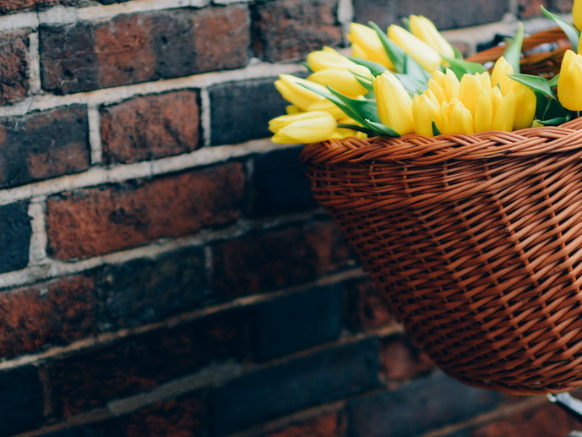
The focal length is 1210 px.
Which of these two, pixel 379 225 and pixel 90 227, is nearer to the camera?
pixel 379 225

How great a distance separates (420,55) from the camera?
1361mm

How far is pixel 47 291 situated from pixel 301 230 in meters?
0.37

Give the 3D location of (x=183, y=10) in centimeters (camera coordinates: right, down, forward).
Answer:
(-13, -26, 154)

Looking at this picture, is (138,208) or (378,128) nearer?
(378,128)

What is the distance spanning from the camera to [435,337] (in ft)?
4.20

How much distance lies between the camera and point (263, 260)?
1.67 metres

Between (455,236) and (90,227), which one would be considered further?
(90,227)

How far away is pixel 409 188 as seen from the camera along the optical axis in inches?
45.1

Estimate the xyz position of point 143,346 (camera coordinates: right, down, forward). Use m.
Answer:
(-0.19, 0.17, 1.59)

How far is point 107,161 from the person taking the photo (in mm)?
1525

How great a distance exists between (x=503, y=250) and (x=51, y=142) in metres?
0.60

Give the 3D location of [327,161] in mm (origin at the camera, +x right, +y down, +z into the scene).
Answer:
(36, -55, 1199)

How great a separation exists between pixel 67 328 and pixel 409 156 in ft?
1.96

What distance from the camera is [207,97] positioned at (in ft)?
5.20

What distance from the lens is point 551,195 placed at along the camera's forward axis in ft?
3.77

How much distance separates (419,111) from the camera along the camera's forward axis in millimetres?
1182

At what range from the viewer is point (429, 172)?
3.71ft

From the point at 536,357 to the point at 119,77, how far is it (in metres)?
0.63

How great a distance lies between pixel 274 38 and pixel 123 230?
1.06 ft

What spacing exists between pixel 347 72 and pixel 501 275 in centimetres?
28
